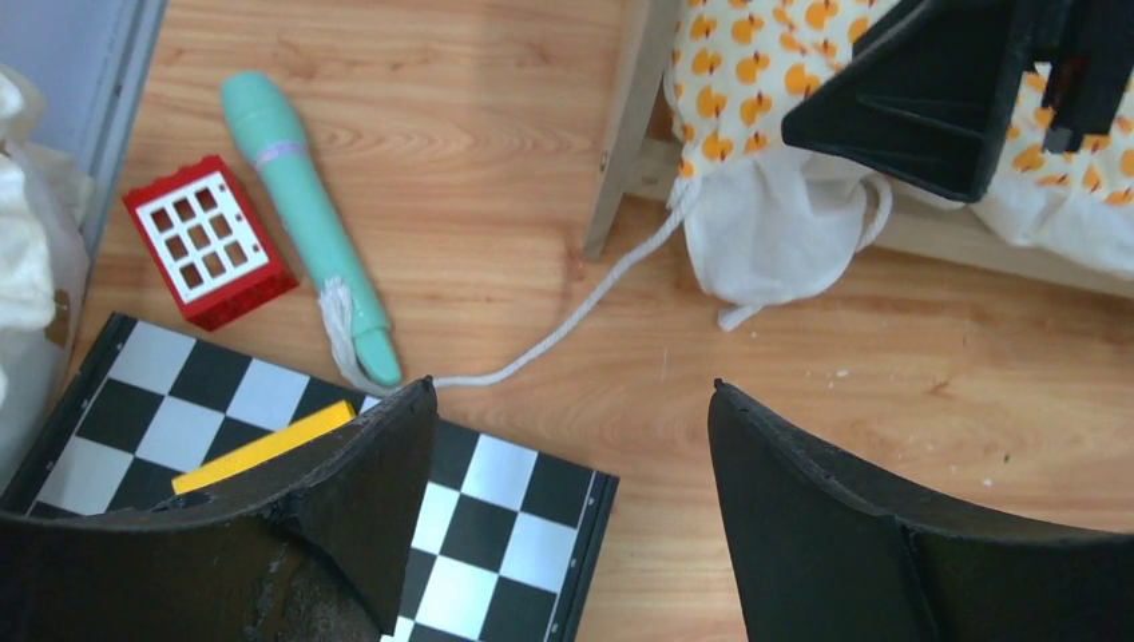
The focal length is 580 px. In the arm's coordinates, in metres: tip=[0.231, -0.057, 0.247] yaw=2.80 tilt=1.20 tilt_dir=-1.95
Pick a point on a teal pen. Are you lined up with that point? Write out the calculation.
Teal pen: at (265, 126)
Spot straight below the gripper: (539, 460)
Offset right in the picture ≈ -0.185 m
Offset up in the picture ≈ 0.208 m
Picture right, in the arm's axes = (cos(yaw), sin(yaw)) = (cos(2.80), sin(2.80)) = (-0.942, 0.335)
Picture up, in the arm's axes = (-sin(yaw), cos(yaw)) = (-0.335, -0.942)
Move = offset right × picture right + offset up × picture up = -0.185 × (-0.942, 0.335) + 0.208 × (-0.335, -0.942) = (0.105, -0.258) m
Goal = tip + move = (0.231, -0.057) + (0.105, -0.258) = (0.336, -0.315) m
Distance to move = √(0.105² + (-0.258)²) = 0.279 m
Lined up (within 0.02 m)? 0.279 ≥ 0.02, so no
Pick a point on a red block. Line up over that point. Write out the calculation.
Red block: at (226, 273)
Spot straight below the gripper: (539, 460)
Offset right in the picture ≈ -0.197 m
Offset up in the picture ≈ 0.108 m
Picture right, in the arm's axes = (cos(yaw), sin(yaw)) = (cos(2.80), sin(2.80)) = (-0.942, 0.335)
Picture up, in the arm's axes = (-sin(yaw), cos(yaw)) = (-0.335, -0.942)
Move = offset right × picture right + offset up × picture up = -0.197 × (-0.942, 0.335) + 0.108 × (-0.335, -0.942) = (0.149, -0.168) m
Goal = tip + move = (0.231, -0.057) + (0.149, -0.168) = (0.380, -0.225) m
Distance to move = √(0.149² + (-0.168)²) = 0.225 m
Lined up before the move (within 0.02 m)? 0.225 ≥ 0.02, so no
